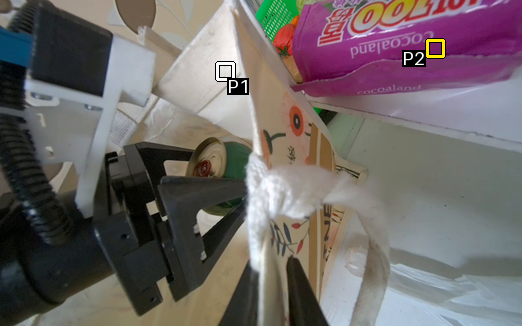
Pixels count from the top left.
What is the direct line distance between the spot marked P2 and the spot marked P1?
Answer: 0.12m
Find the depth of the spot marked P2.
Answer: 0.10m
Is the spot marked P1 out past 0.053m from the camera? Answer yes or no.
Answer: yes
